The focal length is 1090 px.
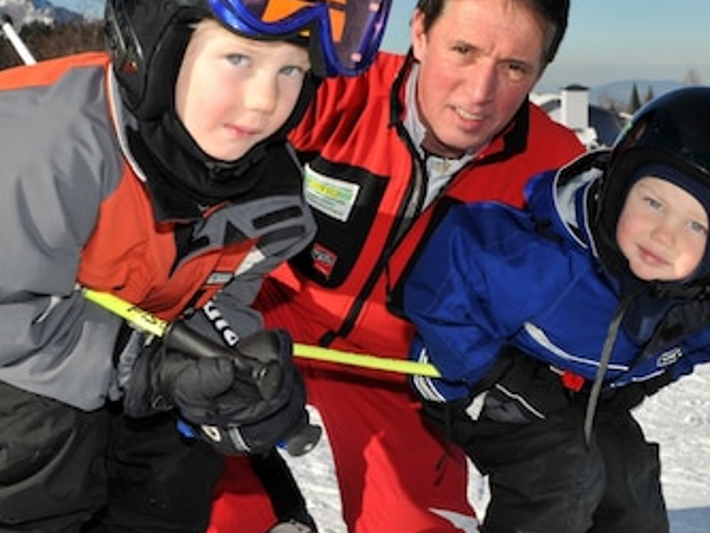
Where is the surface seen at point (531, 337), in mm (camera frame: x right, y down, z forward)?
(437, 177, 2734)

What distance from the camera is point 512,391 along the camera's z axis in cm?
273

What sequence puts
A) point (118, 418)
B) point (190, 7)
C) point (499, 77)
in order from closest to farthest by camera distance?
point (190, 7) → point (118, 418) → point (499, 77)

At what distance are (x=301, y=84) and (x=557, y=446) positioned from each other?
3.69 feet

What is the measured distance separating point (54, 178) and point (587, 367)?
1.43 m

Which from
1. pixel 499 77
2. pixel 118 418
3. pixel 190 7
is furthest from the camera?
pixel 499 77

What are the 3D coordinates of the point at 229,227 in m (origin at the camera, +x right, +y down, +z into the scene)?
(-0.28, -0.09, 2.39)

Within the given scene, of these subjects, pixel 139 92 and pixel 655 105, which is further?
pixel 655 105

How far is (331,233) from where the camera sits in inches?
134

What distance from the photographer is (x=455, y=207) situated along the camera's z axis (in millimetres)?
3145

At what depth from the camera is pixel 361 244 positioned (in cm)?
337

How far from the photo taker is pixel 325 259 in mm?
3437

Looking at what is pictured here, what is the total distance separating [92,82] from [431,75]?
4.35 feet

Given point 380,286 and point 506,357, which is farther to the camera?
point 380,286

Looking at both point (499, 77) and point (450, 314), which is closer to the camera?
point (450, 314)

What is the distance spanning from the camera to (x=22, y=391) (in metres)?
2.16

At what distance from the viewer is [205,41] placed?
213cm

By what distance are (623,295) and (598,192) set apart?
26 centimetres

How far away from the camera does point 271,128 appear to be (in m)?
2.21

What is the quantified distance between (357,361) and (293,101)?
2.60 feet

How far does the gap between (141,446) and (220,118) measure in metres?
0.88

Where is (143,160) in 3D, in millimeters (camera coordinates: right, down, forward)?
(-418, -209, 2146)

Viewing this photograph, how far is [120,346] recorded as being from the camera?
2.22m
